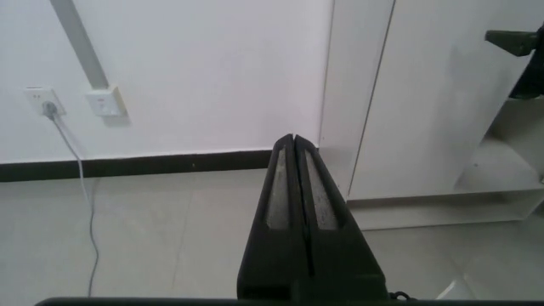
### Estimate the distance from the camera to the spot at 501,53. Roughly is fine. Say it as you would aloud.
thirty-nine centimetres

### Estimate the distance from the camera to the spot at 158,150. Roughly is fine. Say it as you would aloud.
seventy-two centimetres

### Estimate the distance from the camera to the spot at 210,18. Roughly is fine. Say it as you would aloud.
fifty-five centimetres

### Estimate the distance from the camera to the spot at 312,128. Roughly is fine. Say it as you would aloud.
seventy-three centimetres

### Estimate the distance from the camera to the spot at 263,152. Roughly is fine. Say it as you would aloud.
seventy-five centimetres

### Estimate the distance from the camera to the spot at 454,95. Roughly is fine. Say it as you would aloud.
forty-three centimetres

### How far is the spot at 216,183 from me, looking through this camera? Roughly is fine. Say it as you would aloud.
seventy-five centimetres

